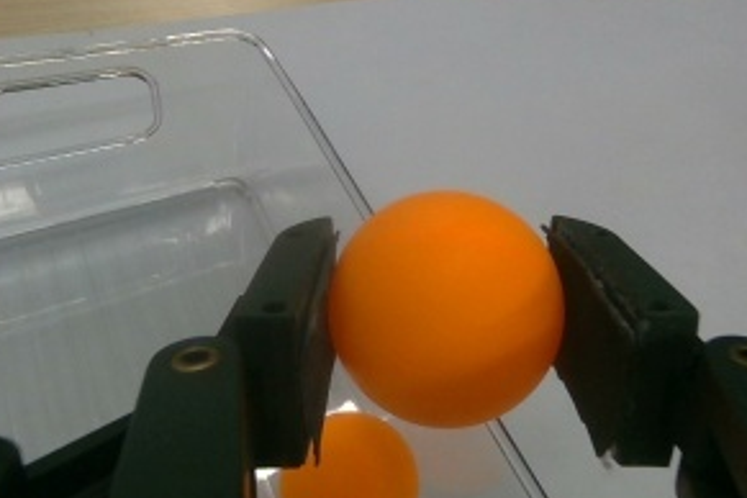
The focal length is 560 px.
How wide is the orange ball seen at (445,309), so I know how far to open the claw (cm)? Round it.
It's about 3 centimeters across.

